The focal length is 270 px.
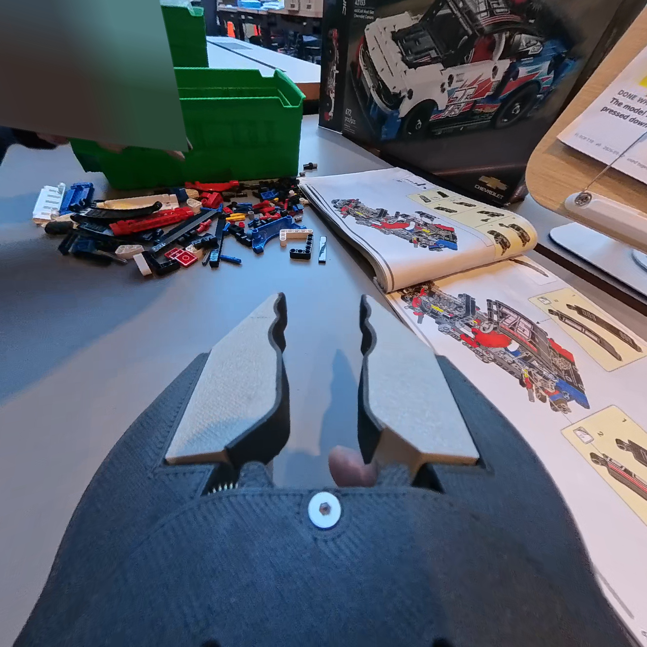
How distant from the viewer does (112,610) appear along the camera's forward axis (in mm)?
39

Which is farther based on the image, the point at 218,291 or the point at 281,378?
the point at 218,291

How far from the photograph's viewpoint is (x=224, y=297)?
25.8cm

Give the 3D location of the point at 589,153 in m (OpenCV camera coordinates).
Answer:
(0.253, -0.162, 0.258)

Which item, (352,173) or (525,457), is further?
(352,173)

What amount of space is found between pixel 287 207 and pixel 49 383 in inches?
11.94

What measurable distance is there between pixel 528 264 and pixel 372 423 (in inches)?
13.02

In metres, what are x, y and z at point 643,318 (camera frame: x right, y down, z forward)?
(0.311, -0.005, 0.264)

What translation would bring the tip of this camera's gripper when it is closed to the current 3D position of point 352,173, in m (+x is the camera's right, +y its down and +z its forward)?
(0.049, -0.241, 0.308)

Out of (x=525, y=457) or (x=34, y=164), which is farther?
(x=34, y=164)

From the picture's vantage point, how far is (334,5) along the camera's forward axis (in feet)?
1.539

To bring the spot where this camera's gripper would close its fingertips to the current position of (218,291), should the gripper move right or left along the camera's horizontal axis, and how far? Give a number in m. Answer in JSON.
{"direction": "left", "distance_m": 0.101}

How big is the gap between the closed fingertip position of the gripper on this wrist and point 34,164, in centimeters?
57.6

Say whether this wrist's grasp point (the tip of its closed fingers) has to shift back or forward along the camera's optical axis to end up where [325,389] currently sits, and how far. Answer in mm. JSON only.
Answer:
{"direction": "forward", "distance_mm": 48}

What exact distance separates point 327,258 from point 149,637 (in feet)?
0.956

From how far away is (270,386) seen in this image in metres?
0.080

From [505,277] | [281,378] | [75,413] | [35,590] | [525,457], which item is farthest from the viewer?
[505,277]

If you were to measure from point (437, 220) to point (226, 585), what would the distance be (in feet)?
1.190

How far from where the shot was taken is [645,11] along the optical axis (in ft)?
0.776

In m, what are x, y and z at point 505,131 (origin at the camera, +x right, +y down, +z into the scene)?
(0.244, -0.258, 0.364)

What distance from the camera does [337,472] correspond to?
16.4 centimetres

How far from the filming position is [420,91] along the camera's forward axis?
1.400 ft

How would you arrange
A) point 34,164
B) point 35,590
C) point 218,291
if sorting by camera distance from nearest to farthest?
point 35,590 → point 218,291 → point 34,164

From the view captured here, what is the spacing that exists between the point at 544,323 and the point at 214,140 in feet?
1.451

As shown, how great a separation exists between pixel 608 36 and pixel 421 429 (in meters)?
0.446

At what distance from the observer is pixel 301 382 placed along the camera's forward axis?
0.204 meters

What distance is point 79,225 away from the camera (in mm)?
305
